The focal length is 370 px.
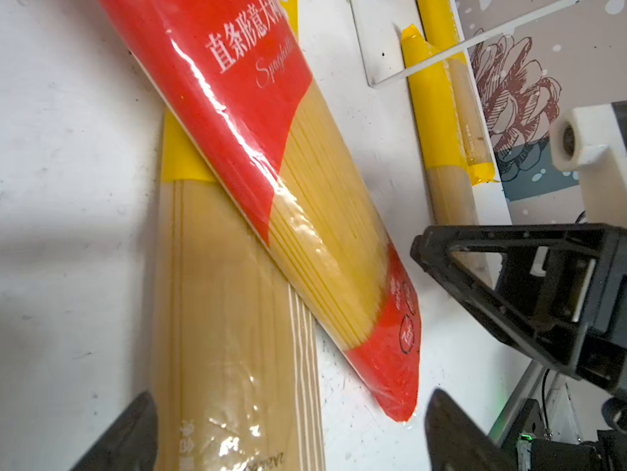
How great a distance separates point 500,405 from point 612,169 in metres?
0.294

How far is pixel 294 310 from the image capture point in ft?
0.589

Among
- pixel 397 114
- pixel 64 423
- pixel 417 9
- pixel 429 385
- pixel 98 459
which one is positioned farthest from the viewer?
pixel 417 9

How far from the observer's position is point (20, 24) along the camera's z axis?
4.79 inches

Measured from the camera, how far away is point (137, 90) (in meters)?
0.155

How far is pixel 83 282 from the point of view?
13.0cm

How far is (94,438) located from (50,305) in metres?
0.044

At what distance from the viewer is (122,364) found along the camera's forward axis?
137 millimetres

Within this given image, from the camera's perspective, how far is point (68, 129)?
5.14 inches

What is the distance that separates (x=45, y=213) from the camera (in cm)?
12.2

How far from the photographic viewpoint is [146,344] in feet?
0.477

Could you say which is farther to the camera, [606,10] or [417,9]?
[606,10]

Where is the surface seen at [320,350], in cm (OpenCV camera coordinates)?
(0.3, 6.0, 22.1)

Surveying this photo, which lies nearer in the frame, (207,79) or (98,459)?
(98,459)

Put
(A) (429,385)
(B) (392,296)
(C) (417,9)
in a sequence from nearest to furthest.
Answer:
(B) (392,296) → (A) (429,385) → (C) (417,9)

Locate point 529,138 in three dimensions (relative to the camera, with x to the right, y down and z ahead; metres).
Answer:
(0.373, -0.160, 0.657)

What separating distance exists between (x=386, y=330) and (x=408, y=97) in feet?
0.880

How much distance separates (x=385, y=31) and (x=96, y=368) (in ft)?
1.244

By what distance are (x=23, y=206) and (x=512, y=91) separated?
0.746 meters

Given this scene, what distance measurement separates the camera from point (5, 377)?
0.110 m

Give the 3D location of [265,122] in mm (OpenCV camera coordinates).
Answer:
(-20, -43, 145)
